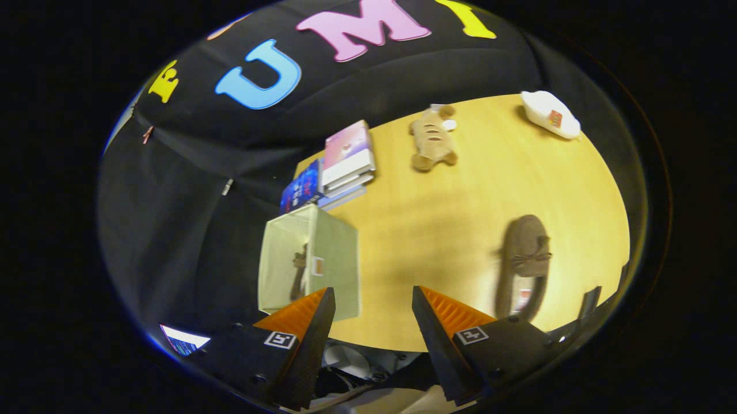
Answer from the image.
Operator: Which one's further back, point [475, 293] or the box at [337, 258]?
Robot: box at [337, 258]
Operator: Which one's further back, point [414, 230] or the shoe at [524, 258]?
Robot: point [414, 230]
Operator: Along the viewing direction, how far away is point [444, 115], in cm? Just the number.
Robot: 44.4
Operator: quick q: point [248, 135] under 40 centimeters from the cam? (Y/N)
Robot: N.
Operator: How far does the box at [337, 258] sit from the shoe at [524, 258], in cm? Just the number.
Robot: 36.2
